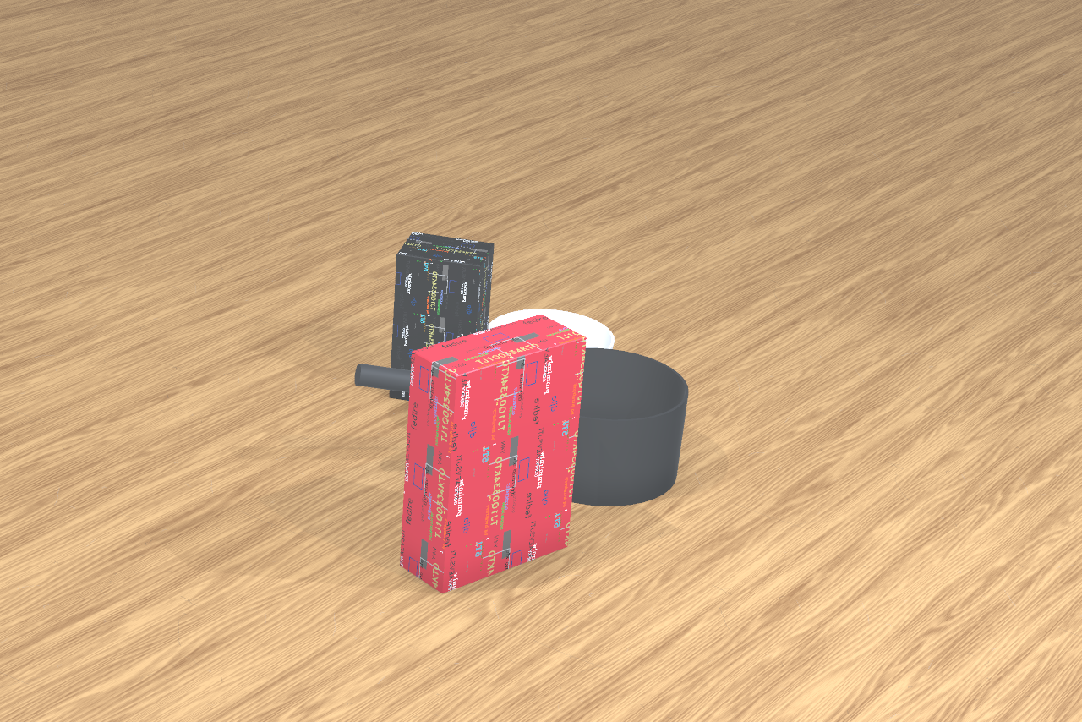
Let me know the depth of the box at pixel (x=490, y=451).
A) 6.8 ft
B) 4.1 ft
A
Could you tell me how far apart the point at (x=1073, y=616) and the point at (x=518, y=536) really are?
A) 2.9 ft
B) 1.7 ft
B
Could you estimate how far the point at (x=518, y=536) is from the camera?
A) 3.5 ft
B) 7.0 ft
B
Which sits further from the lens, the point at (x=1073, y=616) or the point at (x=281, y=141)?
A) the point at (x=1073, y=616)
B) the point at (x=281, y=141)
B
Depth to the point at (x=625, y=385), please.
A) 7.8 ft
B) 17.1 ft
C) 3.6 ft
A
Taking depth into account, what's the distance between the box at pixel (x=490, y=451) and the point at (x=281, y=141)?
A) 1.0 ft
B) 3.9 ft
C) 1.6 ft
D) 2.5 ft
B
please estimate depth for the point at (x=995, y=634)
A) 6.9 ft
B) 1.6 ft
C) 14.2 ft
D) 3.4 ft
A
Camera distance of the point at (x=1016, y=688)?
A) 3.8 ft
B) 6.6 ft
C) 2.2 ft
B
